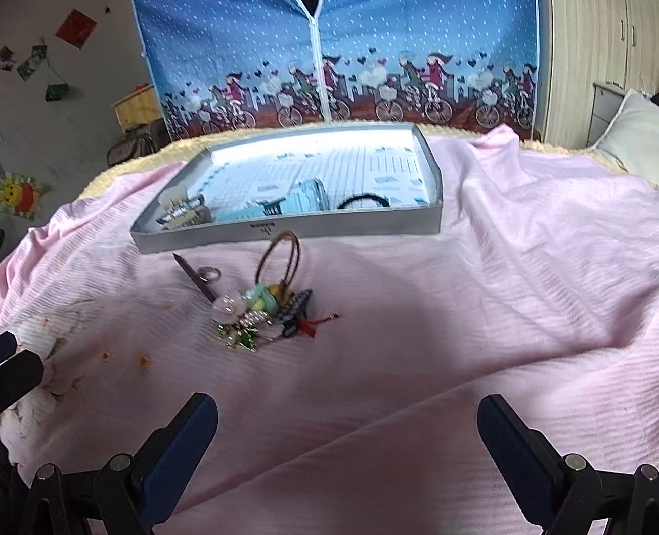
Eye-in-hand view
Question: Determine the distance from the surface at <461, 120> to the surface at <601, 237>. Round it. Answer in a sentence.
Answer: Between the surface at <461, 120> and the surface at <601, 237>, the distance is 0.90 m.

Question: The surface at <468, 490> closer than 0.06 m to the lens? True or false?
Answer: false

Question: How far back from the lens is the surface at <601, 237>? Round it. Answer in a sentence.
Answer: The photo places the surface at <601, 237> at a depth of 0.22 m.

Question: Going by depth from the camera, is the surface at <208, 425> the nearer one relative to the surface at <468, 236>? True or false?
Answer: true

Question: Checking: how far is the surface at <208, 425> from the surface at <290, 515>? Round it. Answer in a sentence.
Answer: The 3D distance between the surface at <208, 425> and the surface at <290, 515> comes to 0.06 m.

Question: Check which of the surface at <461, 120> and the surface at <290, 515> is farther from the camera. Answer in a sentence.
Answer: Of the surface at <461, 120> and the surface at <290, 515>, the camera is farther from the surface at <461, 120>.

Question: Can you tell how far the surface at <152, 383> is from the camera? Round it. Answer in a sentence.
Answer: The surface at <152, 383> has a depth from the camera of 0.16 m.

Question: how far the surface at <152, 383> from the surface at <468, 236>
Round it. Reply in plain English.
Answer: Straight-line distance, the surface at <152, 383> to the surface at <468, 236>: 0.27 m.

